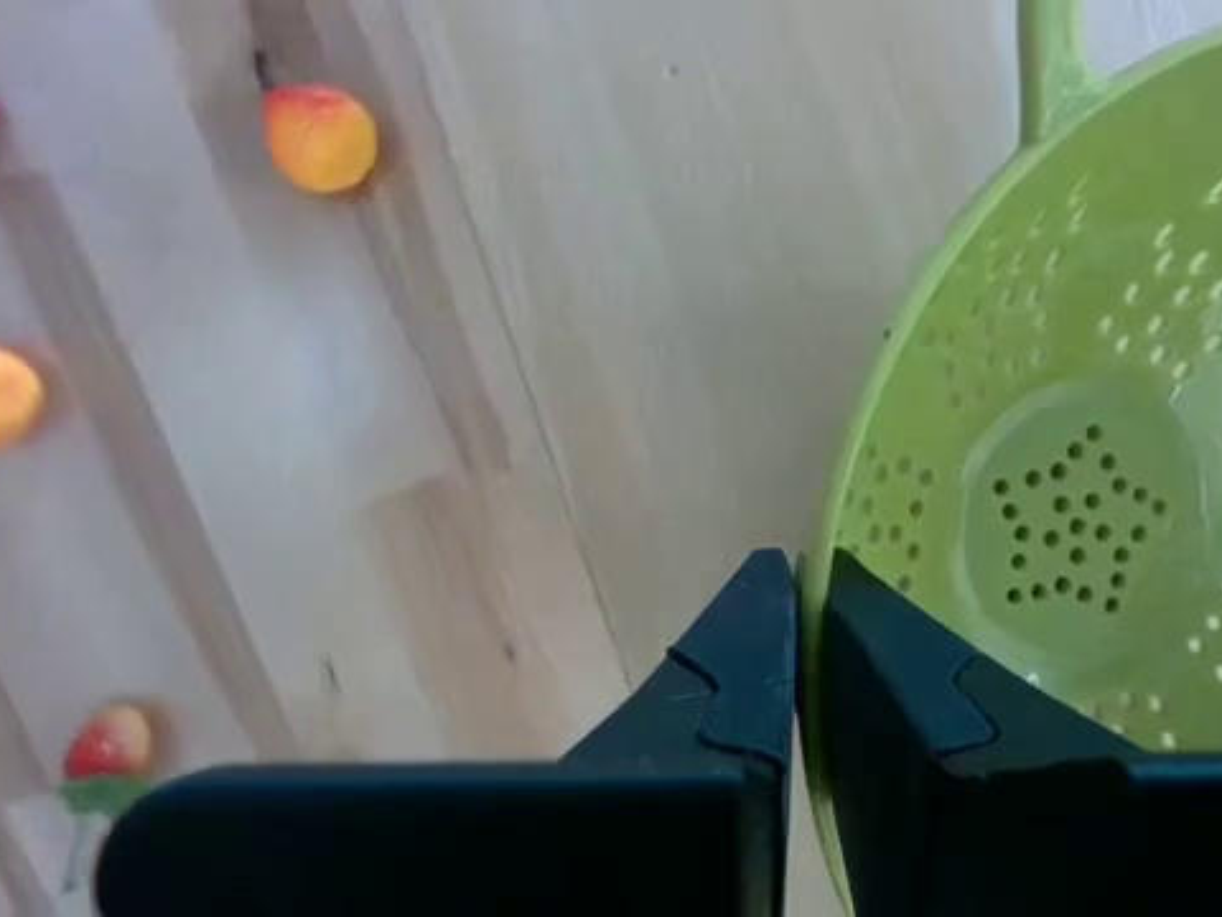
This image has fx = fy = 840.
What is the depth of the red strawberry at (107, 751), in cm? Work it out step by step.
Real span ≈ 2.1 cm
Edge pixels: (106, 709), (109, 775)
Span in the image = √((109 − 106)² + (775 − 709)²) = 66 px
Depth = focal length × real span / span in the image = 840 × 2.1 / 66 = 26.7 cm
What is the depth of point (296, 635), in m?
0.279
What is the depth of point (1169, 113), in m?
0.107
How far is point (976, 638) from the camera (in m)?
0.156
